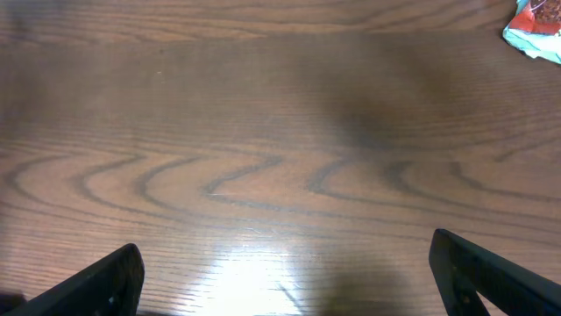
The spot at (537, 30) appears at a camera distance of 333 millimetres.
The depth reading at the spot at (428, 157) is 348 millimetres.
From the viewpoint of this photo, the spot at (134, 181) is 392 millimetres away.
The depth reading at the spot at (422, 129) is 356 millimetres.
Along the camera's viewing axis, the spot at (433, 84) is 366 millimetres out.
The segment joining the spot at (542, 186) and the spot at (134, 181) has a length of 508 millimetres.
